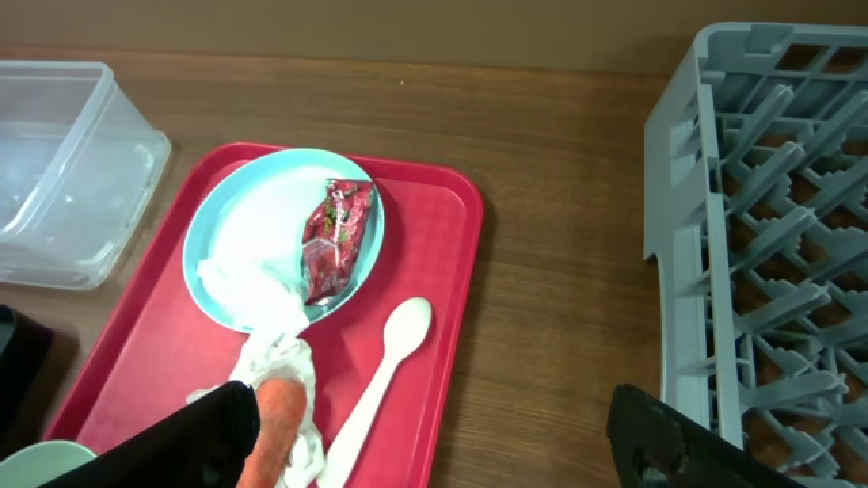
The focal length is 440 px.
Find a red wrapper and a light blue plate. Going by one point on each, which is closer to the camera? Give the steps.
Red wrapper: at (332, 236), depth ≈ 38.3 cm
Light blue plate: at (275, 185), depth ≈ 43.3 cm
Comparison: 38.3 < 43.3
Answer: red wrapper
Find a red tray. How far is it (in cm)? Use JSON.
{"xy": [164, 354], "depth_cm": 37.2}
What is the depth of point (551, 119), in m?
0.442
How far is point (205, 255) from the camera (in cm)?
40.6
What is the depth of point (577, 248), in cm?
37.6
